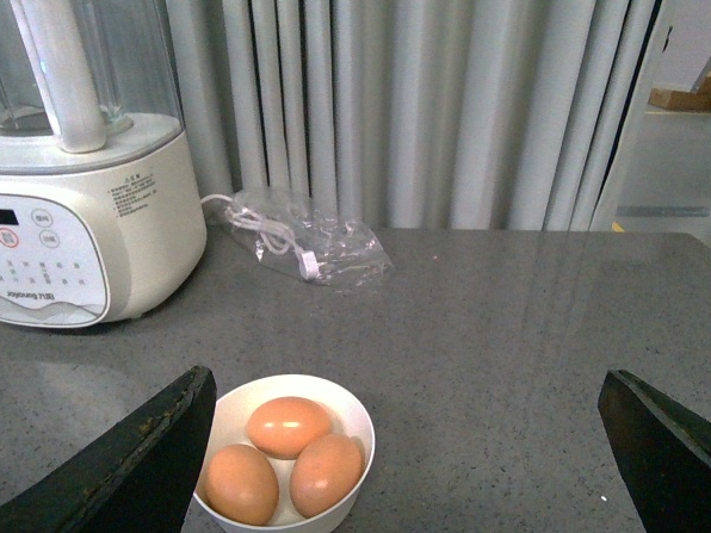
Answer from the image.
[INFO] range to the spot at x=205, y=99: 0.592 m
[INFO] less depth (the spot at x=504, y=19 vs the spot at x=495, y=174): the spot at x=504, y=19
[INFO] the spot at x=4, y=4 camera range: 0.353 m
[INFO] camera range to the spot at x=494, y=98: 0.589 m
